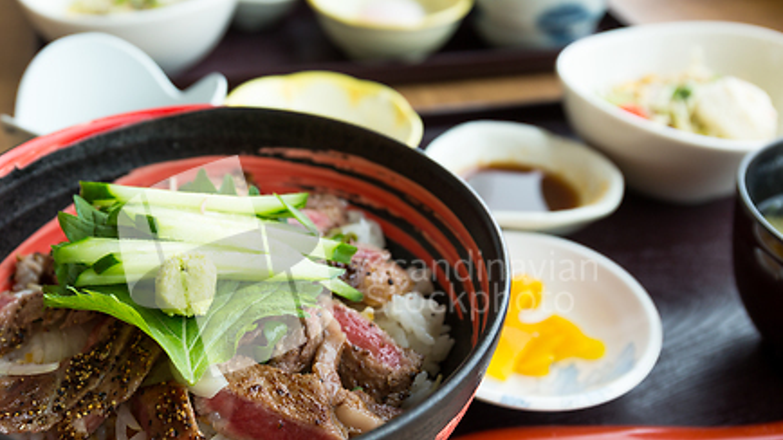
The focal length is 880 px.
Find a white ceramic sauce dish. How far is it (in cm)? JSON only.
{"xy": [540, 155], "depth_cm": 41.0}
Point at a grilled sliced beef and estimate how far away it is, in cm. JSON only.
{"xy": [67, 385], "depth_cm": 24.6}
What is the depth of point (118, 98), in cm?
39.2
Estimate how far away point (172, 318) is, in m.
0.24
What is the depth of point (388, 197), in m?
0.30
